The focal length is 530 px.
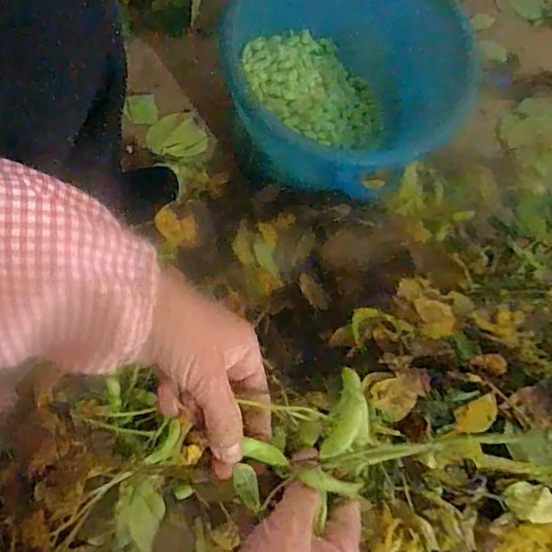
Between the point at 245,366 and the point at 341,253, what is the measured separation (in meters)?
0.325

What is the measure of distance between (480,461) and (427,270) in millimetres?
199

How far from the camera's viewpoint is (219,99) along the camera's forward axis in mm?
707

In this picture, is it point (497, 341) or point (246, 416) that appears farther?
point (497, 341)

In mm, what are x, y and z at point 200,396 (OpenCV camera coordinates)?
(-41, 62, 285)

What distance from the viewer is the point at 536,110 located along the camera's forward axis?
82.4cm

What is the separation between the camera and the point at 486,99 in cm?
80.3

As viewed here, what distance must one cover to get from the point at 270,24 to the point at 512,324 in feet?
1.393

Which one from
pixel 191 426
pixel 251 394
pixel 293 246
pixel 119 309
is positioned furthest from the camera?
pixel 293 246

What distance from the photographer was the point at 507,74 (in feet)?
2.710

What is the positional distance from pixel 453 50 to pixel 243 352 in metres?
0.526

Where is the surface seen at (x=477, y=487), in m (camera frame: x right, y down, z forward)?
(0.163, 0.175, 0.511)

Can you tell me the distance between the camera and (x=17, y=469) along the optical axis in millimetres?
443

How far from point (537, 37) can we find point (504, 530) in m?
0.707

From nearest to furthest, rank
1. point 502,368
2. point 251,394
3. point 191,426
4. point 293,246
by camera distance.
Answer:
point 251,394 → point 191,426 → point 502,368 → point 293,246

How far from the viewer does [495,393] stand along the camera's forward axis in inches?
21.05

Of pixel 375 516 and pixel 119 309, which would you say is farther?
pixel 375 516

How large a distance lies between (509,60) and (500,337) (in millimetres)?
484

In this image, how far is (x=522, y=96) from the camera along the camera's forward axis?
0.826 metres

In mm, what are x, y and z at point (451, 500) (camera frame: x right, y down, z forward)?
(142, 187, 511)

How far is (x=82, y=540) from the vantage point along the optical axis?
1.597 feet

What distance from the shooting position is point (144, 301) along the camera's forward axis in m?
0.256

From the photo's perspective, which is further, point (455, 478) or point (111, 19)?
point (111, 19)
